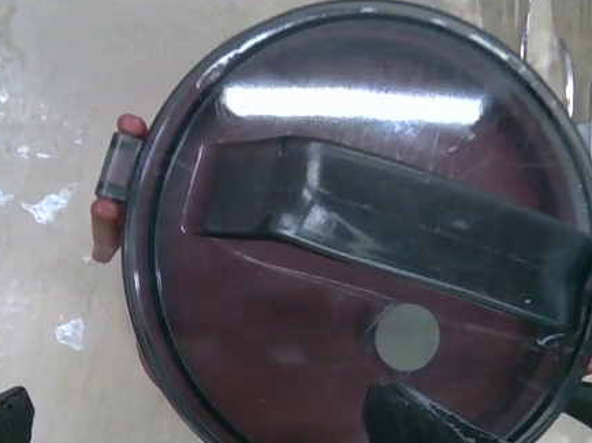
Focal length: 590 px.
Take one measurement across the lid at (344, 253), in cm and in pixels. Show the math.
Real span ≈ 14.3 cm
Edge pixels: (138, 338), (589, 154)
Span in pixels = sqrt((589 - 138)^2 + (338 - 154)^2) = 487 px
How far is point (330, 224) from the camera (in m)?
0.14
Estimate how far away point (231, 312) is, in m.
0.17
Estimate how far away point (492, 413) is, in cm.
17.8
